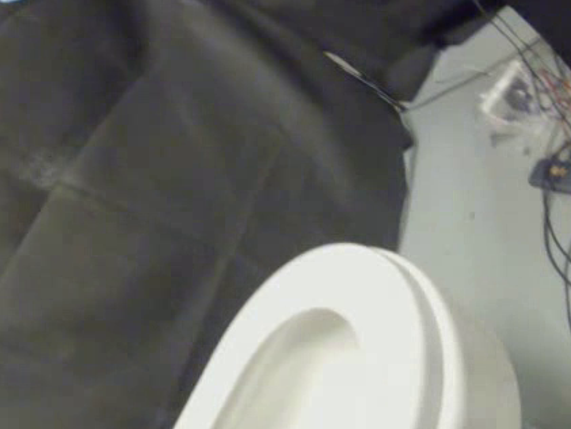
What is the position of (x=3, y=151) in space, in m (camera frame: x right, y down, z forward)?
(-0.461, -0.154, 0.641)

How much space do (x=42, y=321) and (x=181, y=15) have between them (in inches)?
32.11

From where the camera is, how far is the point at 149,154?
78.1 cm

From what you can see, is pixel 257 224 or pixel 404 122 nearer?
pixel 257 224

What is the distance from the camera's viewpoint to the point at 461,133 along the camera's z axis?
0.89 m

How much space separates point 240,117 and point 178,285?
42.2cm

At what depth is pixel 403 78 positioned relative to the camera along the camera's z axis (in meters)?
1.16

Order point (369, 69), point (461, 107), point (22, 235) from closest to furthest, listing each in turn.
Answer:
point (22, 235) < point (461, 107) < point (369, 69)

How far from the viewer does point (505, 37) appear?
3.016ft

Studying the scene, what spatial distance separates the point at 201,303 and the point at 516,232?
0.53 meters

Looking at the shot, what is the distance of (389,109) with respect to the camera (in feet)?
3.73

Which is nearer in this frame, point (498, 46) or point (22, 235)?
point (22, 235)

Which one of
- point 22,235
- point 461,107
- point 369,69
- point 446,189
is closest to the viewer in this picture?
point 22,235

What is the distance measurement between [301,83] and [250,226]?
42.7 centimetres

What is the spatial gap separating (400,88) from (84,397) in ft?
3.69

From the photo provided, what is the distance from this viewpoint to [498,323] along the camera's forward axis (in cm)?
54.5

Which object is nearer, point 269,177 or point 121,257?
point 121,257

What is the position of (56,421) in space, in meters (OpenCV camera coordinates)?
(-0.354, 0.345, 0.542)

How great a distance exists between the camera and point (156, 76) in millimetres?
845

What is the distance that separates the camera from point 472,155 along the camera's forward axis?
81.4cm

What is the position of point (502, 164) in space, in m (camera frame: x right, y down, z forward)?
(0.377, -0.121, 0.720)

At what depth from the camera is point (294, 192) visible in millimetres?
903

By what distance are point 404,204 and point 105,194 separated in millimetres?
614
